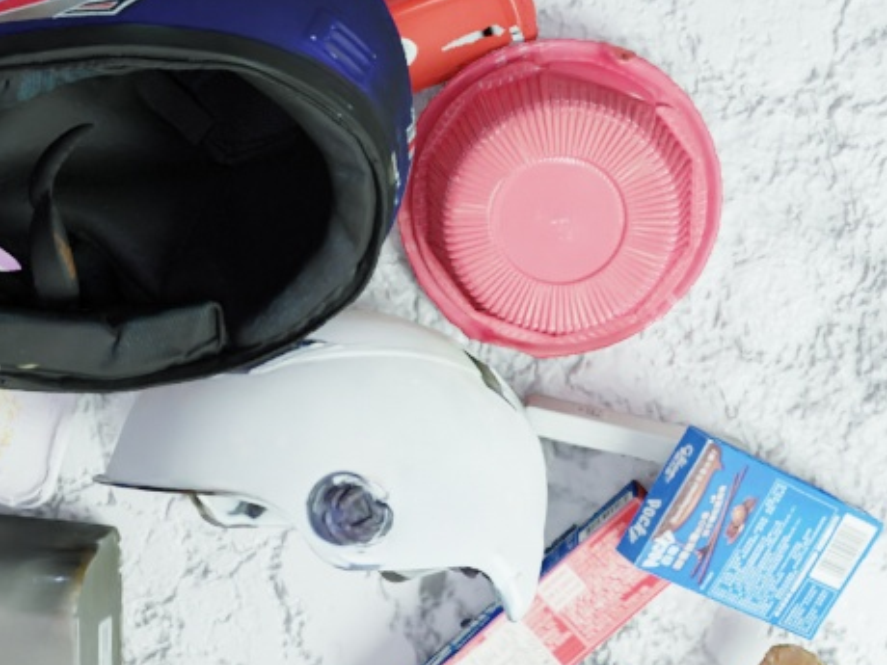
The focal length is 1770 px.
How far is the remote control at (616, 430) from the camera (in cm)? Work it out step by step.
Edge pixels: (525, 407), (681, 439)
Real size parallel to the image plane ≈ 9.6 cm
Size in the image = √((681 − 525)² + (439 − 407)²) = 159 px
Distance from the camera = focal length × real size / size in the image = 1770 × 9.6 / 159 = 106.9 cm
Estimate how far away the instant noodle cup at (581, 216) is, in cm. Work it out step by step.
Edge pixels: (403, 200), (722, 200)
Real size parallel to the image plane ≈ 18.5 cm
Size in the image = 722 − 403 = 319 px
Distance from the camera = focal length × real size / size in the image = 1770 × 18.5 / 319 = 102.6 cm
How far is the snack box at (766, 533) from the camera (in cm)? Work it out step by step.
Edge pixels: (648, 490), (845, 588)
Real size parallel to the image plane ≈ 12.8 cm
Size in the image = √((845 − 648)² + (588 − 490)²) = 220 px
Distance from the camera = focal length × real size / size in the image = 1770 × 12.8 / 220 = 103.0 cm
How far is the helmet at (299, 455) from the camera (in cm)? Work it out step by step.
Edge pixels: (118, 417), (545, 546)
Real size parallel to the image plane ≈ 25.2 cm
Size in the image = √((545 − 118)² + (546 − 417)²) = 446 px
Distance from the camera = focal length × real size / size in the image = 1770 × 25.2 / 446 = 100.0 cm
